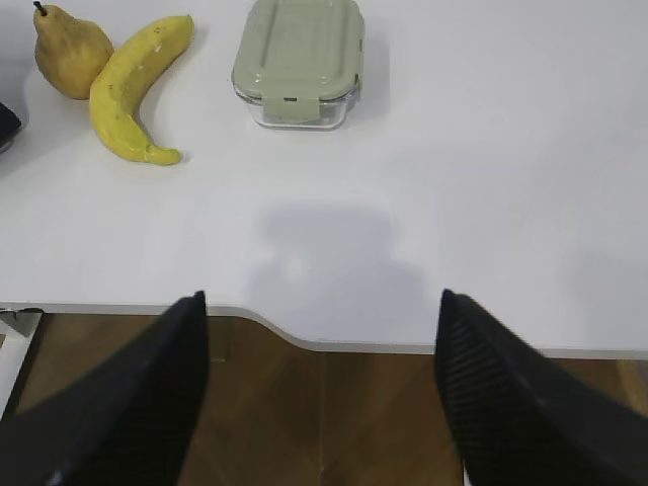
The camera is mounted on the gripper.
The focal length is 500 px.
From the wrist camera's point of view, how high or low is the lunch box at x=299, y=60 relative to the gripper's aim?
Up 2.7 cm

Which direction and how far sideways to align the fingertips with the lunch box at x=299, y=60?
Left 1.2 cm

